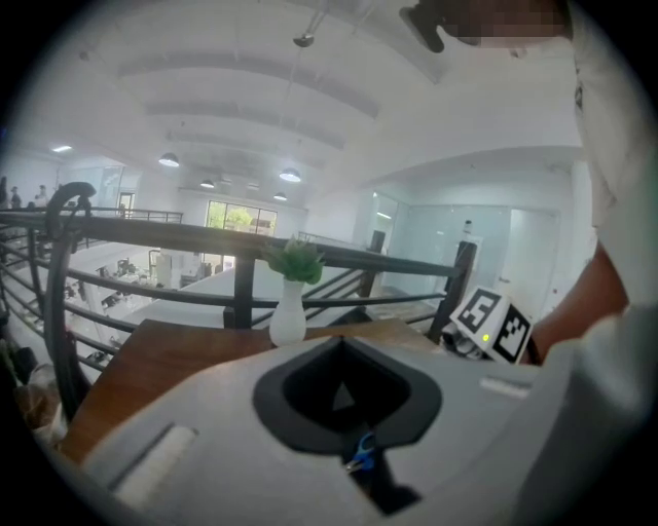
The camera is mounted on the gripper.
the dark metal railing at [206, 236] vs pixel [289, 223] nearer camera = dark metal railing at [206, 236]
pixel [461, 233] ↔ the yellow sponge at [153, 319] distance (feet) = Yellow sponge not found
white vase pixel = [287, 313]
